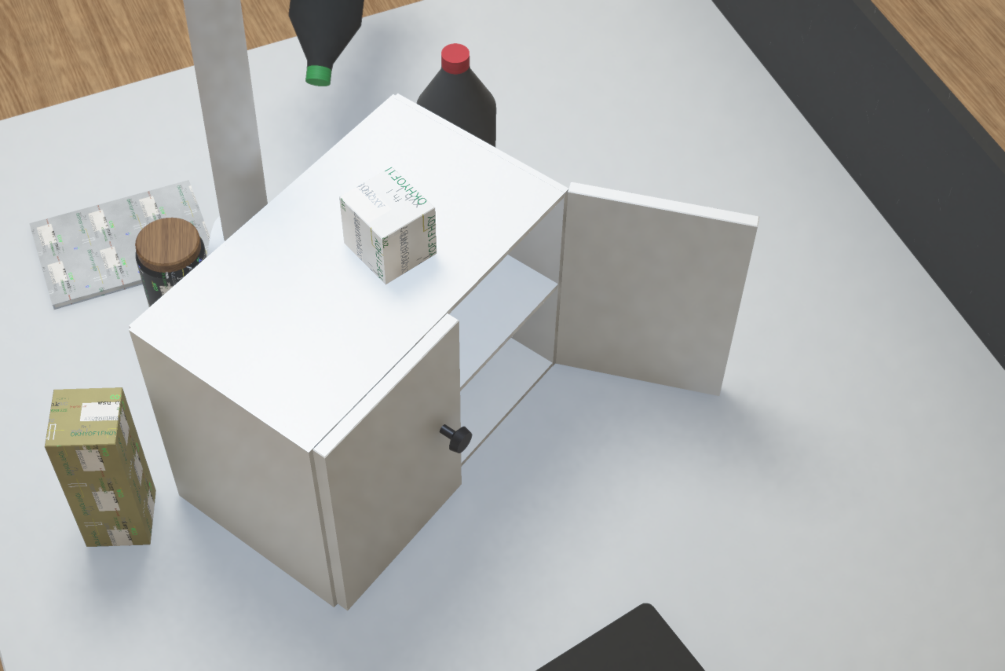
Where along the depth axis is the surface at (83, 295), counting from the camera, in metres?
By my estimate, the surface at (83, 295) is 1.77 m from the camera.
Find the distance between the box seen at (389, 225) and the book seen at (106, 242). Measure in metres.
The book seen at (106, 242) lies at a distance from the box seen at (389, 225) of about 0.58 m.
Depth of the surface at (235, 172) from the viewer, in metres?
Looking through the camera, the surface at (235, 172) is about 1.48 m away.
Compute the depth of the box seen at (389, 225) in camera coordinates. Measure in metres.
The image puts the box seen at (389, 225) at a depth of 1.37 m.
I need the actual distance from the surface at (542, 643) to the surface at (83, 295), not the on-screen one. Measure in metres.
A straight line from the surface at (542, 643) to the surface at (83, 295) would be 0.69 m long.
